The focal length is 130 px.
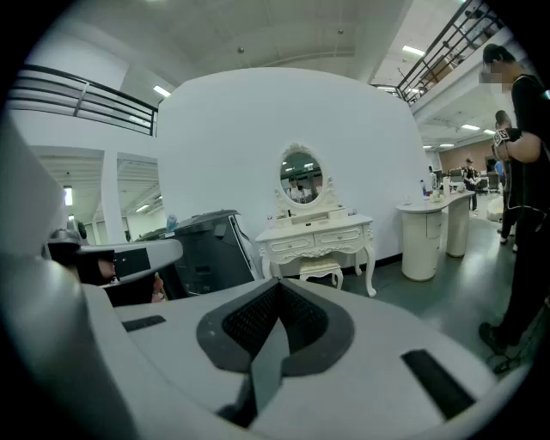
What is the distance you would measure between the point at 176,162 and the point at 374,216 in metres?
2.692

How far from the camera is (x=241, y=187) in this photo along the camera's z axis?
1.426 meters

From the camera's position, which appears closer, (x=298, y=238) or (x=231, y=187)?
(x=298, y=238)

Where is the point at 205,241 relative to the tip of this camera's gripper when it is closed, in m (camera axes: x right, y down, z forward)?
(-0.484, 0.118, 0.715)

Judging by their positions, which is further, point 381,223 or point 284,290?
point 381,223

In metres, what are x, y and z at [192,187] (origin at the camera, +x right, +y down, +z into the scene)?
(-1.150, -0.398, 1.555)

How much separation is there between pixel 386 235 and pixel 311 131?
144.2cm

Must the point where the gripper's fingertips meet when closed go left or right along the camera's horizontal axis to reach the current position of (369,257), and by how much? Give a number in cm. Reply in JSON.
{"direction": "right", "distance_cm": 78.4}

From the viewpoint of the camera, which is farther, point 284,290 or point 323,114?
point 323,114

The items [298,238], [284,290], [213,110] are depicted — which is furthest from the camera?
[213,110]

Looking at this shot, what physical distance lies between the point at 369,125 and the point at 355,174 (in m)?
0.616

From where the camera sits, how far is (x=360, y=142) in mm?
1145

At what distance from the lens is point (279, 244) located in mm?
1041

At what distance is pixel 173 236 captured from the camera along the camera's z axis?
75.7cm

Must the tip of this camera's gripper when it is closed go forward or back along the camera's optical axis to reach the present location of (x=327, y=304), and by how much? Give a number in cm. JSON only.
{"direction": "back", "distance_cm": 4.1}

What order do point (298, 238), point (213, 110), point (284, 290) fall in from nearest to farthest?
1. point (284, 290)
2. point (298, 238)
3. point (213, 110)

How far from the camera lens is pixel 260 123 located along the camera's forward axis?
128.3cm

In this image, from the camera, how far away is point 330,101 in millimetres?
1123

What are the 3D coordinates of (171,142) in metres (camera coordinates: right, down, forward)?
(-1.654, -1.175, 1.533)

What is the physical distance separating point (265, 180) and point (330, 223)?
31.85 inches

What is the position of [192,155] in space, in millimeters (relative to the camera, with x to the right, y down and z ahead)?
(-1160, -847, 1490)

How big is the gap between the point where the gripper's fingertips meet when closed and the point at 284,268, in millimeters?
1559

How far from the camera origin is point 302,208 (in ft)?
4.479

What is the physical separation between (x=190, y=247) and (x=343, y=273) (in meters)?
1.613

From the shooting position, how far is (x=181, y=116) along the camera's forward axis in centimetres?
144.9

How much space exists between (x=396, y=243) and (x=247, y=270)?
172.1cm

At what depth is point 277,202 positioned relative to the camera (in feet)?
4.627
